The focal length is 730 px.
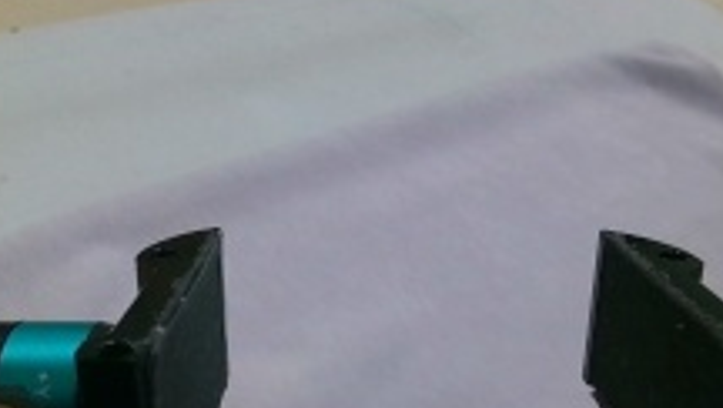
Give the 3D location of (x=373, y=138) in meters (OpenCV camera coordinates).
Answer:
(0.005, -0.026, 0.294)

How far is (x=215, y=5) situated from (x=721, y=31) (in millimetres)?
299

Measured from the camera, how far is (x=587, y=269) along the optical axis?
260 millimetres

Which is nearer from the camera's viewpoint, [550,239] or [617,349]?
[617,349]

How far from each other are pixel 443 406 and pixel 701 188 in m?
0.175

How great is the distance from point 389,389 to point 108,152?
0.133 meters

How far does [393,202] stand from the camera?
10.53 inches

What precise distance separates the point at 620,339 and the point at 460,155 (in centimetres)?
20.6

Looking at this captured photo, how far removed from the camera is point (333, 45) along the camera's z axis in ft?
1.127

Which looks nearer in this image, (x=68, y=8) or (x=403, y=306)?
(x=403, y=306)

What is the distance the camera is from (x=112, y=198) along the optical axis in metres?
0.241

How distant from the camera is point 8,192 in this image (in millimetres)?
235

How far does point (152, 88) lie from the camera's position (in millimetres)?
292

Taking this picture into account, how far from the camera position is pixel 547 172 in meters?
0.299

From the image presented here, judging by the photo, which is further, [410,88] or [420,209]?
[410,88]

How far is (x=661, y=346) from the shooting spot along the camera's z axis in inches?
3.36

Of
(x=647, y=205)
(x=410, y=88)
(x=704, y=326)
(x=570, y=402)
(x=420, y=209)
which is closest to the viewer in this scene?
(x=704, y=326)

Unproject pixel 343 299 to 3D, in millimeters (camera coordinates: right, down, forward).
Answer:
(-6, 30, 226)

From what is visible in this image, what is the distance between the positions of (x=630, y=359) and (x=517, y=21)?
0.335 m

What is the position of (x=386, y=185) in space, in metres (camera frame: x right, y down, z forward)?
(0.009, -0.006, 0.273)

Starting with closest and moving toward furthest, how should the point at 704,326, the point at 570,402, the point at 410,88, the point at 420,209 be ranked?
the point at 704,326 → the point at 570,402 → the point at 420,209 → the point at 410,88

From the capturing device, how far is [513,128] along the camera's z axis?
31.9 centimetres

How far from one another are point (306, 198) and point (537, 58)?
0.562 ft
